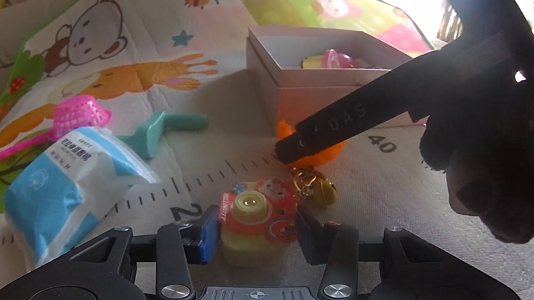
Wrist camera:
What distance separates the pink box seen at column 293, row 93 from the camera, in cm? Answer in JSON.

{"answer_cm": 24.5}

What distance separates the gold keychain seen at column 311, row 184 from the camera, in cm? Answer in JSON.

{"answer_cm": 20.3}

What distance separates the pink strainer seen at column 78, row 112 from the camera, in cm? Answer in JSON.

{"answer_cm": 24.6}

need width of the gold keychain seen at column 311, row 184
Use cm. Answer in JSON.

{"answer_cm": 2.3}

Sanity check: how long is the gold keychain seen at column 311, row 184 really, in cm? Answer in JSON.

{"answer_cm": 4.0}

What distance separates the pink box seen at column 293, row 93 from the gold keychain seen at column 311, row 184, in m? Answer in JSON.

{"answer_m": 0.087}

